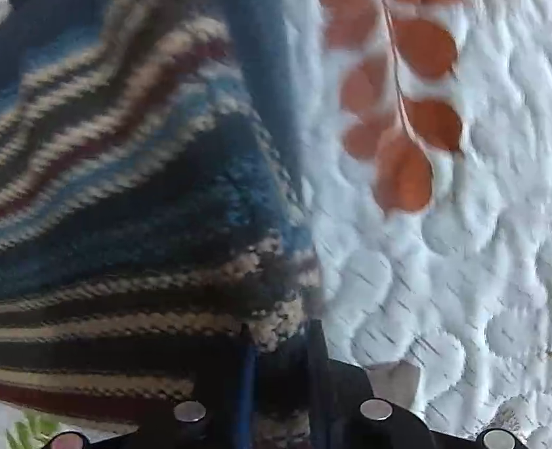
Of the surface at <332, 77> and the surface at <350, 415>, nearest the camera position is the surface at <350, 415>.
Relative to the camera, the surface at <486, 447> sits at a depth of 2.3 in.
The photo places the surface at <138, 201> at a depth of 5.5 in.
